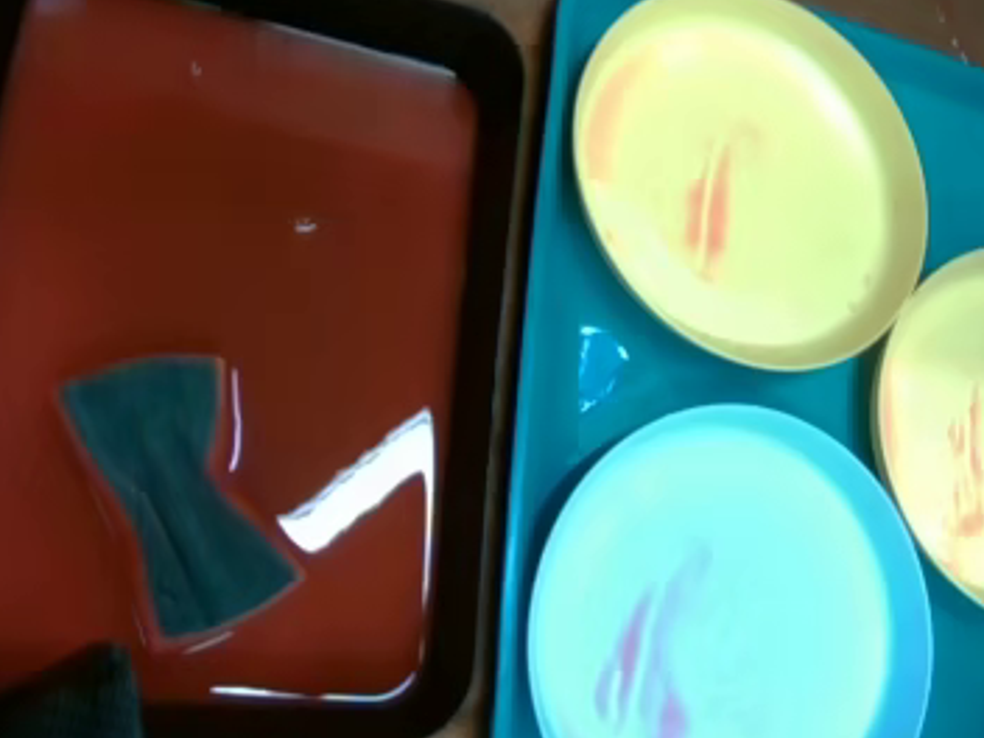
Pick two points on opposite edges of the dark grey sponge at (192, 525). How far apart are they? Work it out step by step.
Actual span ≈ 9.0 cm
Endpoints: (131, 365), (230, 623)
Apparent span = √((230 − 131)² + (623 − 365)²) = 276 px
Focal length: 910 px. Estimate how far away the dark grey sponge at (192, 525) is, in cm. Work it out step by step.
Depth = focal length × actual span ÷ apparent span = 910 × 9.0 ÷ 276 = 29.7 cm
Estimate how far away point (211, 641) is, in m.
0.30
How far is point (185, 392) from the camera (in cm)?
29.7
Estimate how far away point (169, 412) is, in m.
0.29
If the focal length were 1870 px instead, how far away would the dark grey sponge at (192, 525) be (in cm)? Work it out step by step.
Depth = focal length × actual span ÷ apparent span = 1870 × 9.0 ÷ 276 = 61.0 cm
